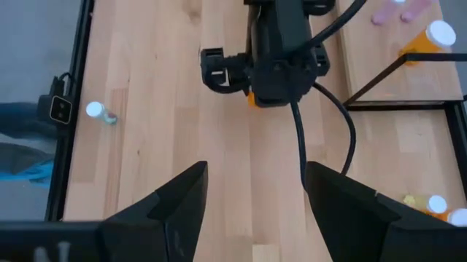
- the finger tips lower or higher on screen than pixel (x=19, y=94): lower
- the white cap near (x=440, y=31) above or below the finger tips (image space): above
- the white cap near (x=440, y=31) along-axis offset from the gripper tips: 30.1 centimeters
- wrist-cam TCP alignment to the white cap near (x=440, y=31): right: 31.4 centimeters, up: 7.1 centimeters
